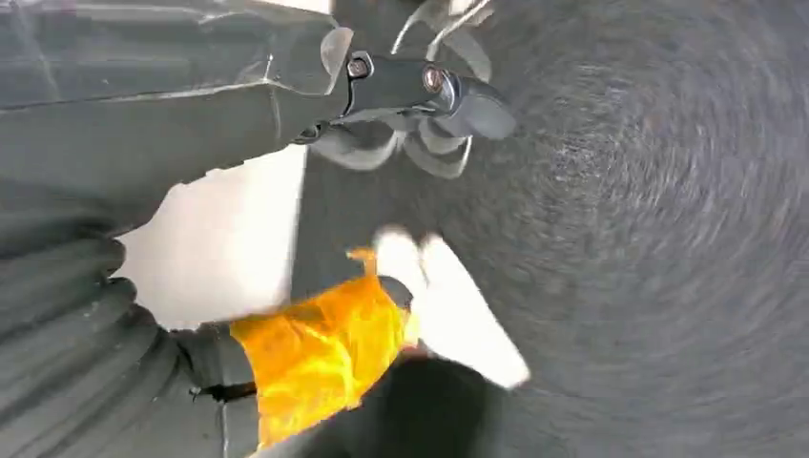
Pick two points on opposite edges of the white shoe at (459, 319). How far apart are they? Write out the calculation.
Real size ≈ 11.8 cm
Edges: (424, 342), (485, 303)
Apparent size = sqrt((485 - 424)^2 + (342 - 303)^2) = 72 px
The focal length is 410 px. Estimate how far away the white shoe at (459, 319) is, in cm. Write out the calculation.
Depth = focal length * real size / apparent size = 410 * 11.8 / 72 = 67.2 cm
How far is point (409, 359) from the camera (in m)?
0.627
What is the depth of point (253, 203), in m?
0.953
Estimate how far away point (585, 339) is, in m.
0.621
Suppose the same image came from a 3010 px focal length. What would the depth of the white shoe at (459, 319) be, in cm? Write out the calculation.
Depth = focal length * real size / apparent size = 3010 * 11.8 / 72 = 493.3 cm
